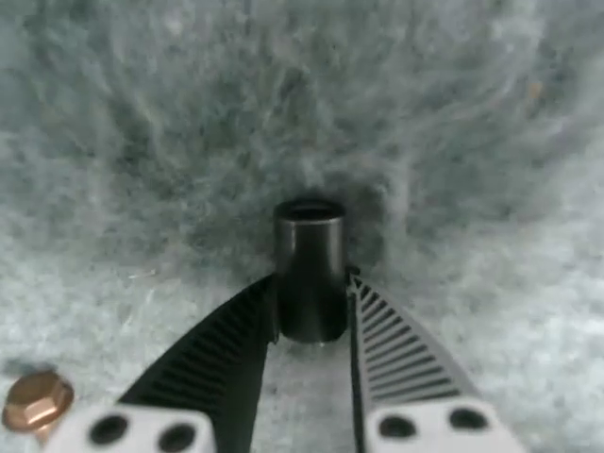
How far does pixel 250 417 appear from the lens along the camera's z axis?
102 mm

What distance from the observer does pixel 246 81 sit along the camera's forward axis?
0.343 feet

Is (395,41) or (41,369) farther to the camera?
(41,369)

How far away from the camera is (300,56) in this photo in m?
0.101

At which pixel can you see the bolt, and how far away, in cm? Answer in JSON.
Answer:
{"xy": [37, 401], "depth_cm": 13.5}

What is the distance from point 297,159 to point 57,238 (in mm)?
76

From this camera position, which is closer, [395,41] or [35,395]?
[395,41]

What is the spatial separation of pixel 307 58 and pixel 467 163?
48 millimetres

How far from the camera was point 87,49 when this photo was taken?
0.343 ft

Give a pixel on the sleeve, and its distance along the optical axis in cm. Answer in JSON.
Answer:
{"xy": [310, 268], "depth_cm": 10.5}

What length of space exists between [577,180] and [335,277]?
65mm

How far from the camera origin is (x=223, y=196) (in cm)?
11.7

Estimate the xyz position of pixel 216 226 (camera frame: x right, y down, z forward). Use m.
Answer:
(-0.024, 0.000, 0.120)

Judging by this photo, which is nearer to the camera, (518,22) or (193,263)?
(518,22)

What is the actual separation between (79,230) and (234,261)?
0.150 ft

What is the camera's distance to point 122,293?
13.2cm

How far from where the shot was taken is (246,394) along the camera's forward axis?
9.9 centimetres

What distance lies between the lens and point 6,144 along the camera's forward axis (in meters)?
0.116

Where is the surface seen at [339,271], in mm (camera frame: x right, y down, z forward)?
(9, 12, 109)
